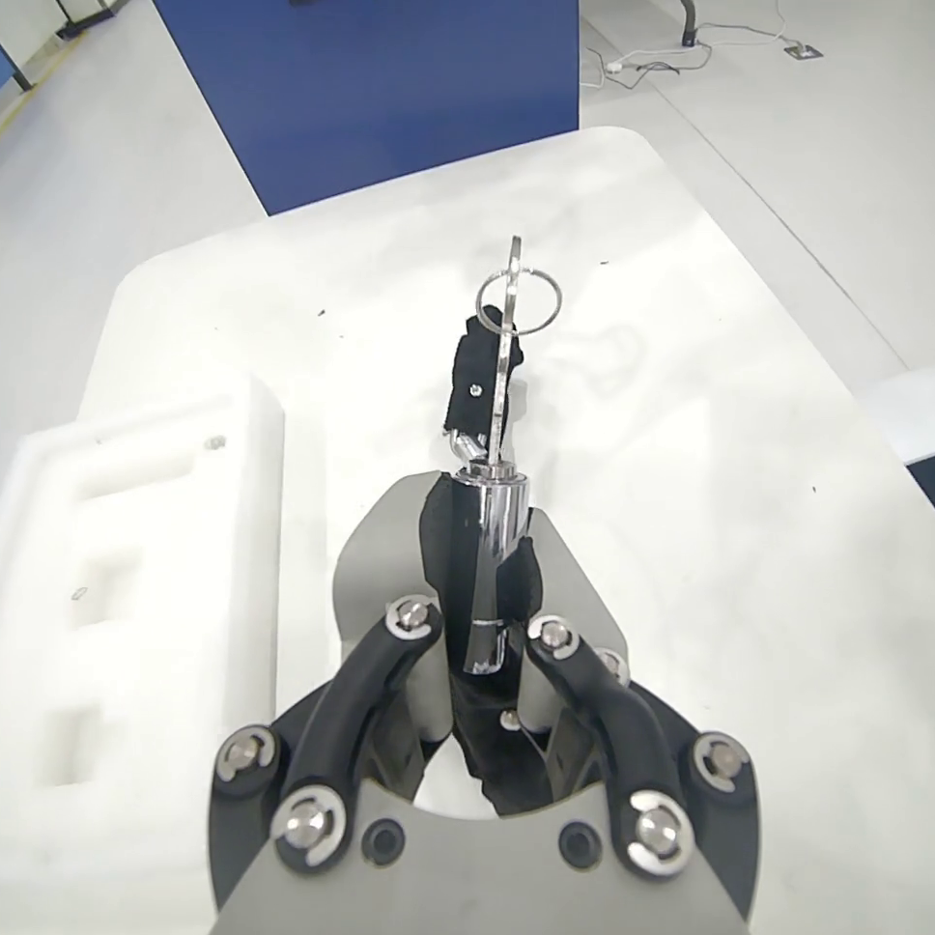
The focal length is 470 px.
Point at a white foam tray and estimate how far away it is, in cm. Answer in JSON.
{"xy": [113, 642], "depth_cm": 26.2}
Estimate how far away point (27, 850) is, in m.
0.212
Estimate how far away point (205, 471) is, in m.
0.310
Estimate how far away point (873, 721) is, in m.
0.212
